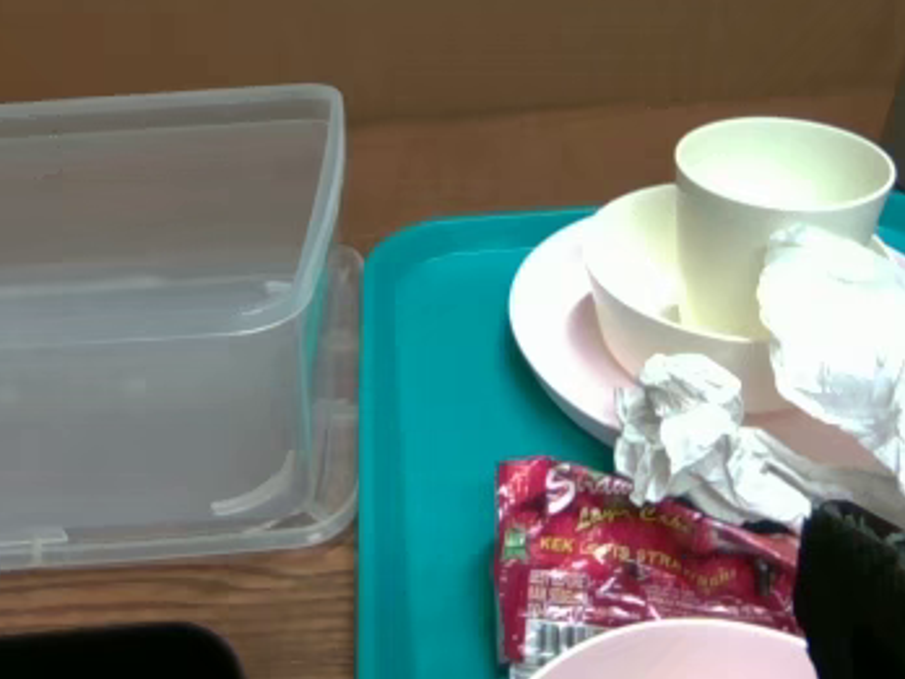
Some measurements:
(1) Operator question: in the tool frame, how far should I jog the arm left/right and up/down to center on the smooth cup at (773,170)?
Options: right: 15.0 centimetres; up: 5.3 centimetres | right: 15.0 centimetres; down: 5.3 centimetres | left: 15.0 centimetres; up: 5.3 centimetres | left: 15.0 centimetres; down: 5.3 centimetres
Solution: right: 15.0 centimetres; down: 5.3 centimetres
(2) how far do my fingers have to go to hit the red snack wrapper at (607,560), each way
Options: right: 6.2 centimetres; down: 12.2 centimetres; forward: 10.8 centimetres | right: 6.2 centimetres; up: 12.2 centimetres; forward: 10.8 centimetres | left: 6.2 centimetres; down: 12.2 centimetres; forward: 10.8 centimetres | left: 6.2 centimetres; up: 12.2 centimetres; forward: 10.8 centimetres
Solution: right: 6.2 centimetres; down: 12.2 centimetres; forward: 10.8 centimetres
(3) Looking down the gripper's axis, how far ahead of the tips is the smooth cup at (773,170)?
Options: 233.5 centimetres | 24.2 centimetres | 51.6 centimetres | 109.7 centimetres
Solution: 24.2 centimetres
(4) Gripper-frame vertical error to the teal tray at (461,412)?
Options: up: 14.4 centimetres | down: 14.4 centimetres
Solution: down: 14.4 centimetres
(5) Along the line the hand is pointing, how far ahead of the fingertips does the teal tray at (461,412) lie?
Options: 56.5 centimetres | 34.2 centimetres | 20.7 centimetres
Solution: 20.7 centimetres
